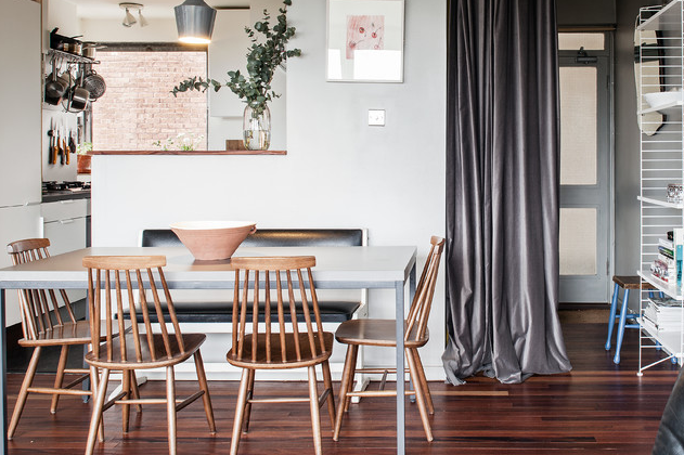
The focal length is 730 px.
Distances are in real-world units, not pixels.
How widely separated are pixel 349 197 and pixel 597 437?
176 cm

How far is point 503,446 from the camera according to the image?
296 cm

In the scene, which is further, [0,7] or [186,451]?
[0,7]

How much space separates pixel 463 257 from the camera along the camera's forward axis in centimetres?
397

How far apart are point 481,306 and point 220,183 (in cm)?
159

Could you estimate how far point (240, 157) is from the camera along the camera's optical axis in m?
4.03

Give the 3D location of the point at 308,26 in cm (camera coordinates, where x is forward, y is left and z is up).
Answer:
(393, 18, 110)

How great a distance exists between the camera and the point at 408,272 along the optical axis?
3040 millimetres

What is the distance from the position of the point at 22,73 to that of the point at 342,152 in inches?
90.5

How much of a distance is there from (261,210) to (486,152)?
50.5 inches

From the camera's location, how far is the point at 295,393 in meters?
3.77

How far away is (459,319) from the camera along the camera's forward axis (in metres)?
3.99

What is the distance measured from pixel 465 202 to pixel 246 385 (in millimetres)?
1651

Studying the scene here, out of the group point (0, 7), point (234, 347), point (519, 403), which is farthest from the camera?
point (0, 7)

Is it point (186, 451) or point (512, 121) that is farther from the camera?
point (512, 121)

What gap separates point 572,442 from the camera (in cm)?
298

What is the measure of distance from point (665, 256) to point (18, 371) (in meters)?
3.62

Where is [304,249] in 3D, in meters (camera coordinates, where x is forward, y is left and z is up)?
(3.60, 0.18, -0.11)

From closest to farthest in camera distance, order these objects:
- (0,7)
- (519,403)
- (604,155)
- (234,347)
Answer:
(234,347) → (519,403) → (0,7) → (604,155)

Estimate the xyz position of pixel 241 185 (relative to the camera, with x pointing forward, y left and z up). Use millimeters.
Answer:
(4047, 551, 233)

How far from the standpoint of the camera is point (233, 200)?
13.3 ft

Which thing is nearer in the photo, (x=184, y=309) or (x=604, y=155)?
(x=184, y=309)

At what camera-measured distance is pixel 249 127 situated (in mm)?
4093
